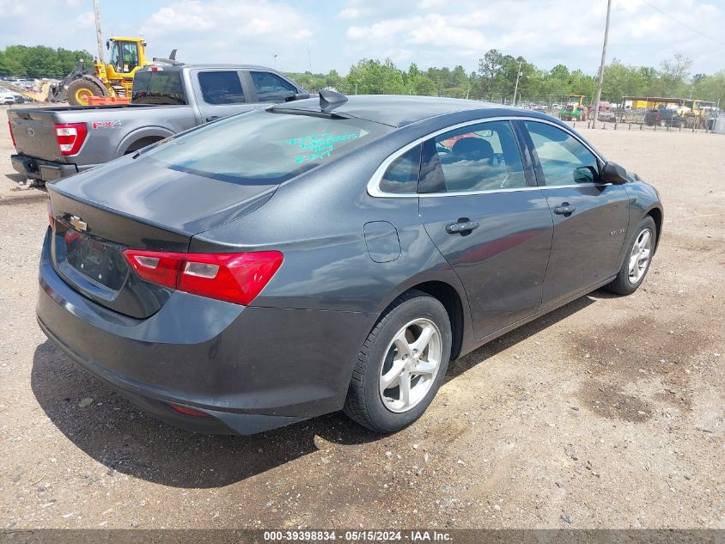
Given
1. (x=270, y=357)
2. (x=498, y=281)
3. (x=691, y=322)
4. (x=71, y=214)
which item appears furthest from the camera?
(x=691, y=322)

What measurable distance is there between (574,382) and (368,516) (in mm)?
1860

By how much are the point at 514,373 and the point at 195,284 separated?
2.38 meters

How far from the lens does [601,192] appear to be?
4.27 meters

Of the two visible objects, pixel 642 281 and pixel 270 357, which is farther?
pixel 642 281

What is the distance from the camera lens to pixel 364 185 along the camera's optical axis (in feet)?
8.86

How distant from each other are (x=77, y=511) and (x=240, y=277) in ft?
4.21

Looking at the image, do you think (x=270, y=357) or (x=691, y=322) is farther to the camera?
(x=691, y=322)

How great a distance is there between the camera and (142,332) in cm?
232

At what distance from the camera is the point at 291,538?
2.36m

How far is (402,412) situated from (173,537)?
4.14 ft

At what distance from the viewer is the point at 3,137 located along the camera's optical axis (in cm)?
1655

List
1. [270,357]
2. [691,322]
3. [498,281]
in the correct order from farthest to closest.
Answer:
1. [691,322]
2. [498,281]
3. [270,357]

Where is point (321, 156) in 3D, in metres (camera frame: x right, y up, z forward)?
(-0.20, 0.57, 2.78)

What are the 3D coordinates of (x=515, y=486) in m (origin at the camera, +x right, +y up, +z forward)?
(0.74, -1.03, 2.71)

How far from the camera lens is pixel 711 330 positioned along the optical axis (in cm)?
458

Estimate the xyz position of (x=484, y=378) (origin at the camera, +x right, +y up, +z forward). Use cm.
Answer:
(80, -70, 370)

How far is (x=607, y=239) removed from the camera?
439 centimetres

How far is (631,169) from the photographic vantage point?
14216mm

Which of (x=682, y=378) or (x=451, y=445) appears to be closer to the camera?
(x=451, y=445)

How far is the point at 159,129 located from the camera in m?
7.67

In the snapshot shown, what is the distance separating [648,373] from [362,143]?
2574mm
